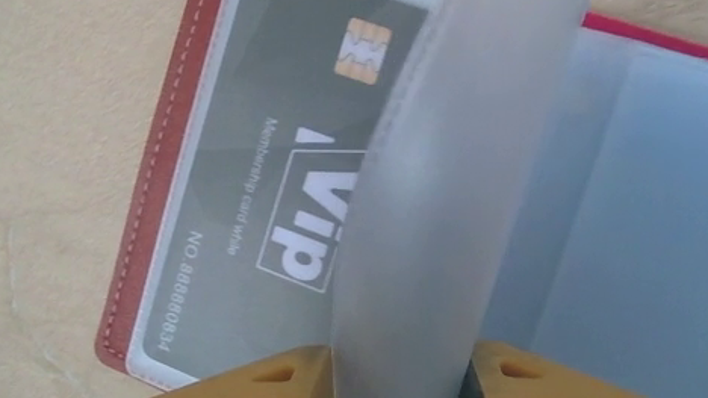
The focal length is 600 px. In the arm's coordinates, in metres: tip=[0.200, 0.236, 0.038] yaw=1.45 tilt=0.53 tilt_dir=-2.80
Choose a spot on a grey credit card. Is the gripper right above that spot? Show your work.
Grey credit card: pixel (301, 68)
Spot straight below the gripper: (398, 370)
Offset right in the picture ≈ -0.024 m
Offset up in the picture ≈ 0.051 m
Picture right, in the arm's axes = (cos(yaw), sin(yaw)) = (cos(1.45), sin(1.45)) = (0.121, 0.993)
Picture up, in the arm's axes = (-sin(yaw), cos(yaw)) = (-0.993, 0.121)
Move = offset right × picture right + offset up × picture up = -0.024 × (0.121, 0.993) + 0.051 × (-0.993, 0.121) = (-0.054, -0.018) m
Goal = tip + move = (0.200, 0.236) + (-0.054, -0.018) = (0.146, 0.218) m
Length of the move = √((-0.054)² + (-0.018)²) = 0.057 m
Lined up (within 0.02 m)? 0.057 ≥ 0.02, so no
